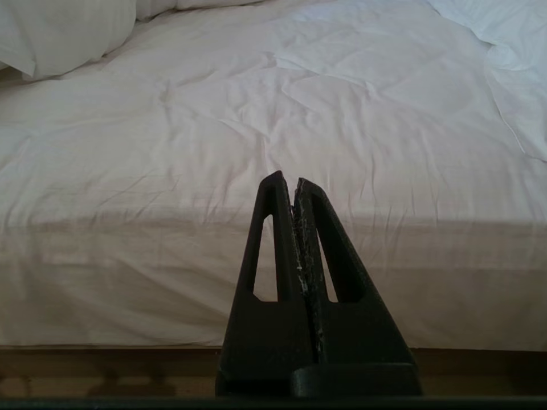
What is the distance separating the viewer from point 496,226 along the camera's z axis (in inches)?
15.70

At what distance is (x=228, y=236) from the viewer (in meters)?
0.410

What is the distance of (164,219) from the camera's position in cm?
40.9

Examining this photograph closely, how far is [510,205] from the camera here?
40.1cm

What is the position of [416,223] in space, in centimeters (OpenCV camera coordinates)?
(15.4, 2.0, 40.0)

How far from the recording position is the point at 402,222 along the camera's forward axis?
400 millimetres

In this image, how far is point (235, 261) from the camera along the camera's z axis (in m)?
0.423

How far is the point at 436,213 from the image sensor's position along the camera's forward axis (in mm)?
399

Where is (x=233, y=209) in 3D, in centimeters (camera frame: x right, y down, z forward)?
(-4.5, 0.5, 40.5)

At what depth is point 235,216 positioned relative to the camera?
1.324ft

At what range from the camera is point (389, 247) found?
0.409 metres
